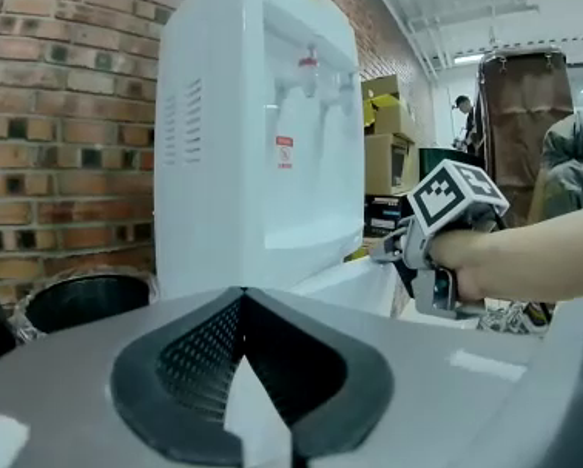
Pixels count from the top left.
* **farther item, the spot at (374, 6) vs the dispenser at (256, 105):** The spot at (374, 6)
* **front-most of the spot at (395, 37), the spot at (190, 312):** The spot at (190, 312)
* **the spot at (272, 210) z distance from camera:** 29.1 centimeters
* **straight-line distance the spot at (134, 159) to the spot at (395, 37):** 321.7 centimeters
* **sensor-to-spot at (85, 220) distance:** 39.7 centimeters
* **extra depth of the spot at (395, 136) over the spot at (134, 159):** 39.5 centimeters
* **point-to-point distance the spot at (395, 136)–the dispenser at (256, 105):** 81.5 centimeters
